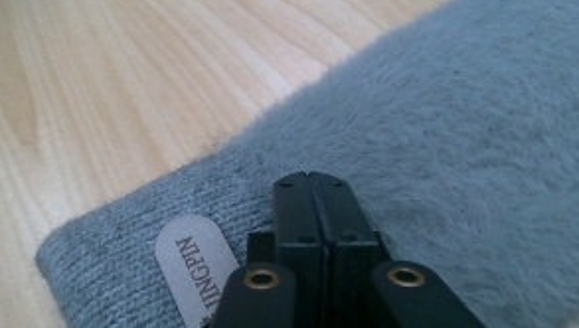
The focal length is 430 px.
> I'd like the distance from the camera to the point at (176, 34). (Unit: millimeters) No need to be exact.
176 millimeters
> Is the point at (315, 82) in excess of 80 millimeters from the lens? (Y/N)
Y
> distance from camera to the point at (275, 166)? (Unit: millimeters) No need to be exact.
133 millimeters
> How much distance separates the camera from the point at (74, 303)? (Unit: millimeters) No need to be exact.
99 millimeters
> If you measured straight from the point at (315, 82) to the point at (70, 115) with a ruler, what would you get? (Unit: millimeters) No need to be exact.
93 millimeters
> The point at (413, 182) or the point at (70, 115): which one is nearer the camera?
The point at (413, 182)
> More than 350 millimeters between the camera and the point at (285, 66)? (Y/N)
N
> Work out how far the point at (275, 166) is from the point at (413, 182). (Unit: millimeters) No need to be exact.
41 millimeters
